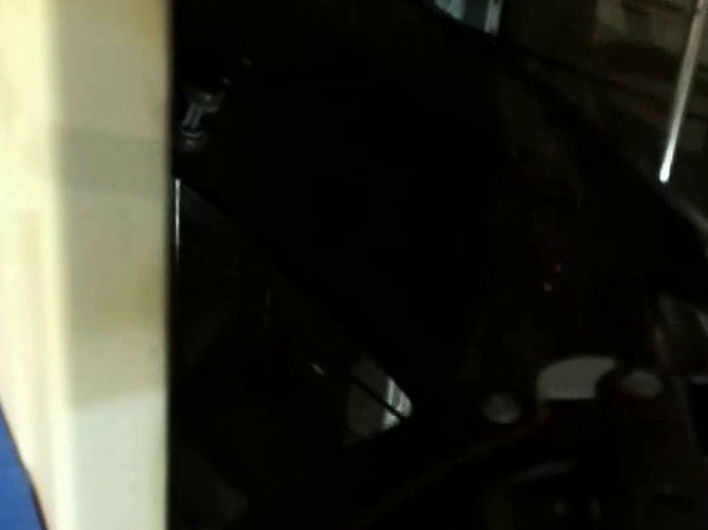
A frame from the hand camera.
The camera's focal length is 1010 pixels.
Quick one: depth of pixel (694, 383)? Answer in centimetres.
12.9

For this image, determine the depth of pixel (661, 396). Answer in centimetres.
12.2

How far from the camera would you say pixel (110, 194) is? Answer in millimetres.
119

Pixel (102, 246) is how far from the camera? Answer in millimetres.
122

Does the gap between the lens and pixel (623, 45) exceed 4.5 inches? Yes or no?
yes

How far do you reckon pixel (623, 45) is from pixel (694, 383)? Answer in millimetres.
154

